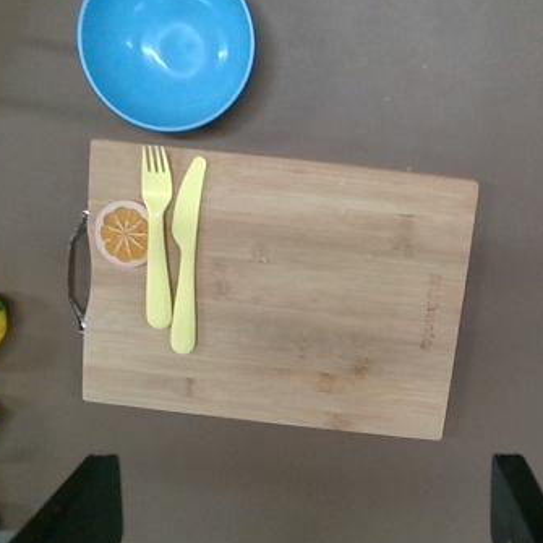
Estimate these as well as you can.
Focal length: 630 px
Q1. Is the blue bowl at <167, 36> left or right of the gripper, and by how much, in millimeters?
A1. 137 millimeters to the left.

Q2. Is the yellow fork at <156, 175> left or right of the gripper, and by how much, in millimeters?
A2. 151 millimeters to the left.

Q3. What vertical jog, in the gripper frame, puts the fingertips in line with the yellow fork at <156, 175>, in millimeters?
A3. 76 millimeters up.

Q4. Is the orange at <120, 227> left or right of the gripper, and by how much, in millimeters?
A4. 184 millimeters to the left.

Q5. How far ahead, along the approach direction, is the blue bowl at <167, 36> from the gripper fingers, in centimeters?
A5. 36.5 centimeters.

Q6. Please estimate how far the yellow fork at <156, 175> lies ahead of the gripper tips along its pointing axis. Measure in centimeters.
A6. 37.2 centimeters.

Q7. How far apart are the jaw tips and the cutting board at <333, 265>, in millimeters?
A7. 382 millimeters.

